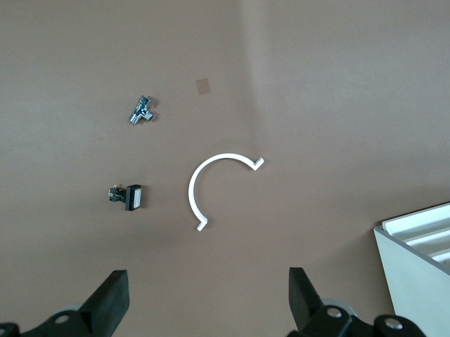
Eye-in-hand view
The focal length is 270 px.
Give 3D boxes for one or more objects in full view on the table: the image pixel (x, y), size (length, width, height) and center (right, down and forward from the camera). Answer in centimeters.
1. black electrical connector: [131, 196], [6.6, 4.9, 3.2], [-20.7, 5.6, 56.5] cm
2. white curved plastic part: [254, 166], [19.6, 9.3, 2.2], [-1.9, 2.6, 56.6] cm

